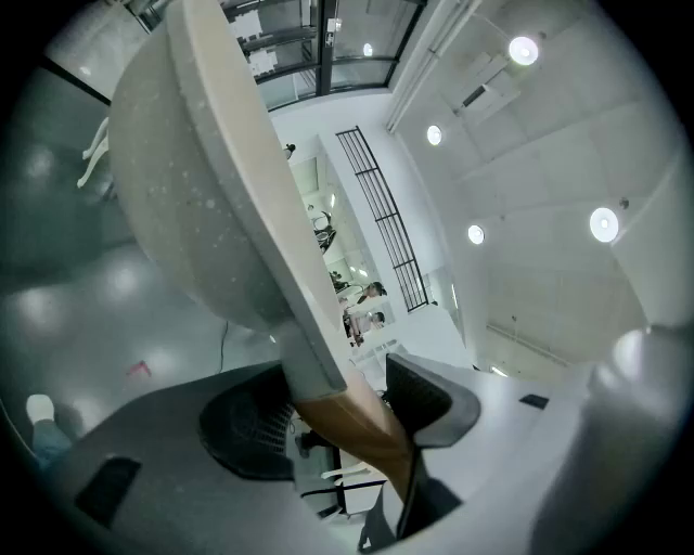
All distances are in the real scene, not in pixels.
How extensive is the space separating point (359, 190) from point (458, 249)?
10.971 ft

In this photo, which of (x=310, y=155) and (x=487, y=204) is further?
(x=310, y=155)

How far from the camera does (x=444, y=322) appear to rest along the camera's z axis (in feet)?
12.859

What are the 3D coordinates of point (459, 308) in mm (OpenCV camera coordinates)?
(3698, 993, 4596)

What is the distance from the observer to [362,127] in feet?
12.212

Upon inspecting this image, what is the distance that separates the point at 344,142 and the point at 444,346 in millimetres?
6003

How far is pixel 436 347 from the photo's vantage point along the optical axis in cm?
356.9

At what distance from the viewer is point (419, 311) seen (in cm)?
433.8

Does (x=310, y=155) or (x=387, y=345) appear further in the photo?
(x=310, y=155)

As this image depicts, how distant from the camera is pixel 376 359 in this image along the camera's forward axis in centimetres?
296.8

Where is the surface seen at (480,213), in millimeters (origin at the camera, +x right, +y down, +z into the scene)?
(3741, -1775, 3547)

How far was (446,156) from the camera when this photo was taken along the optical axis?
3.548 meters

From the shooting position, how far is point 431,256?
14.506ft

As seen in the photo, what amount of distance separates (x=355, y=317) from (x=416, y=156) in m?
4.664

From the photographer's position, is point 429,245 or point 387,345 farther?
point 429,245

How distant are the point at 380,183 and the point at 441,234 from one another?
227.1cm

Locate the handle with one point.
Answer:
(363,428)

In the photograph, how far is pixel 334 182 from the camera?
172.86 inches
